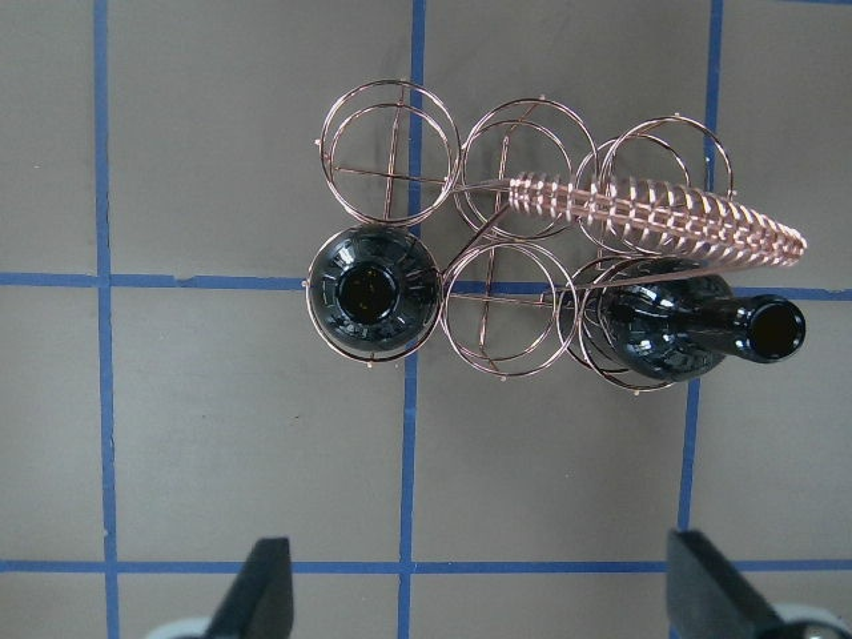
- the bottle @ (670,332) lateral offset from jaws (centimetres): right by 11.6
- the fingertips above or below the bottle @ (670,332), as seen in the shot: below
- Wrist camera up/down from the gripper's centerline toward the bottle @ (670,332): up
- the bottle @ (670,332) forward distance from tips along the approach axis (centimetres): 17.1
